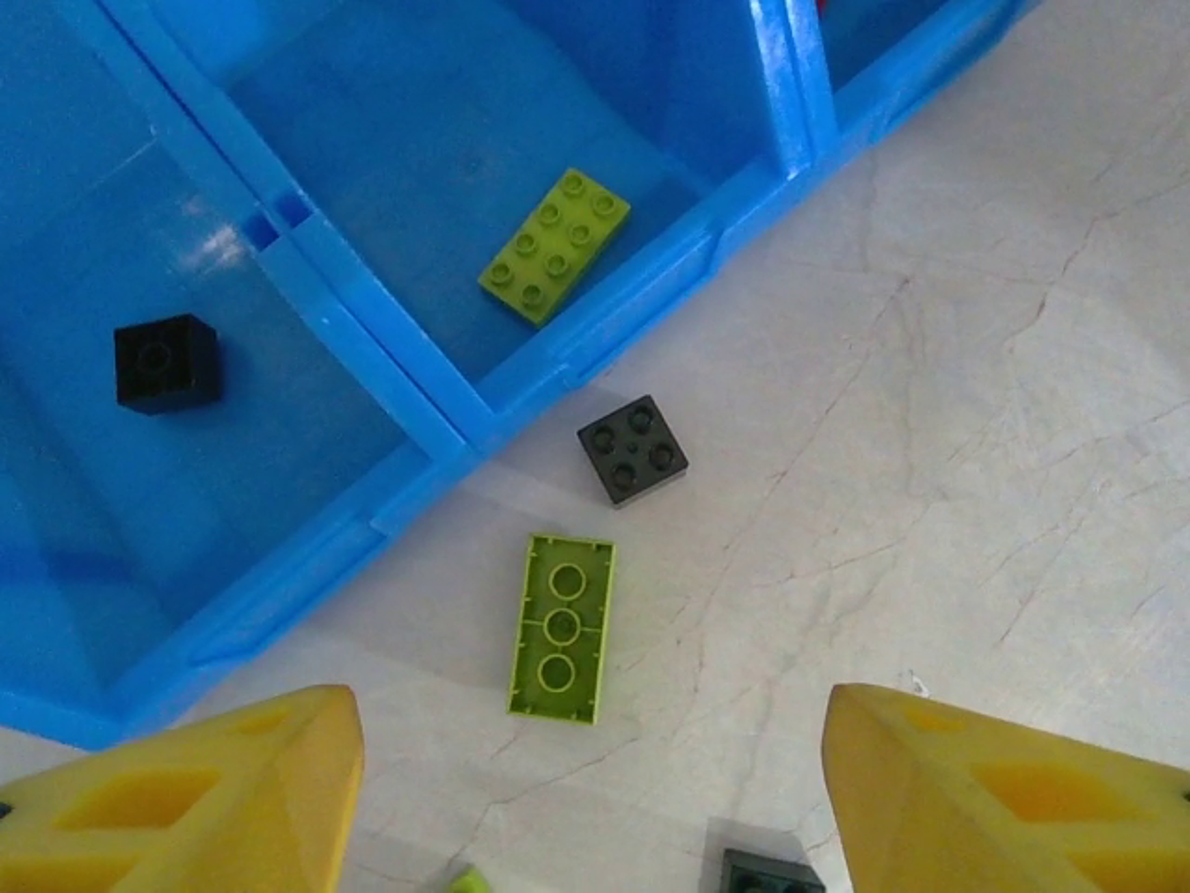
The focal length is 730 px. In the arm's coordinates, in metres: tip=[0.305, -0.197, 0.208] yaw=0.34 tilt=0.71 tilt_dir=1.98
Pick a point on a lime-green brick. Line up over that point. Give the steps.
Lime-green brick: at (562, 627)
Where the gripper would land: (618, 668)
Offset right in the picture ≈ -0.019 m
Offset up in the picture ≈ 0.014 m
Picture right, in the arm's axes = (cos(yaw), sin(yaw)) = (cos(0.34), sin(0.34)) = (0.943, 0.333)
Picture up, in the arm's axes = (-sin(yaw), cos(yaw)) = (-0.333, 0.943)
Move = offset right × picture right + offset up × picture up = -0.019 × (0.943, 0.333) + 0.014 × (-0.333, 0.943) = (-0.023, 0.007) m
Goal = tip + move = (0.305, -0.197) + (-0.023, 0.007) = (0.282, -0.190) m
Length of the move = √((-0.023)² + 0.007²) = 0.024 m
Already lined up (within 0.02 m)? 0.024 ≥ 0.02, so no
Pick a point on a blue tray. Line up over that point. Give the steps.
Blue tray: at (467, 419)
Where the gripper would land: (618, 668)
Offset right in the picture ≈ -0.046 m
Offset up in the picture ≈ 0.078 m
Picture right, in the arm's axes = (cos(yaw), sin(yaw)) = (cos(0.34), sin(0.34)) = (0.943, 0.333)
Picture up, in the arm's axes = (-sin(yaw), cos(yaw)) = (-0.333, 0.943)
Move = offset right × picture right + offset up × picture up = -0.046 × (0.943, 0.333) + 0.078 × (-0.333, 0.943) = (-0.069, 0.058) m
Goal = tip + move = (0.305, -0.197) + (-0.069, 0.058) = (0.236, -0.139) m
Length of the move = √((-0.069)² + 0.058²) = 0.090 m
Already lined up (within 0.02 m)? 0.090 ≥ 0.02, so no
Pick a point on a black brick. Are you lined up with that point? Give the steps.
Black brick: at (633, 451)
Where the gripper would land: (618, 668)
Offset right in the picture ≈ 0.007 m
Offset up in the picture ≈ 0.078 m
Picture right, in the arm's axes = (cos(yaw), sin(yaw)) = (cos(0.34), sin(0.34)) = (0.943, 0.333)
Picture up, in the arm's axes = (-sin(yaw), cos(yaw)) = (-0.333, 0.943)
Move = offset right × picture right + offset up × picture up = 0.007 × (0.943, 0.333) + 0.078 × (-0.333, 0.943) = (-0.019, 0.076) m
Goal = tip + move = (0.305, -0.197) + (-0.019, 0.076) = (0.286, -0.121) m
Length of the move = √((-0.019)² + 0.076²) = 0.078 m
Lined up (within 0.02 m)? 0.078 ≥ 0.02, so no
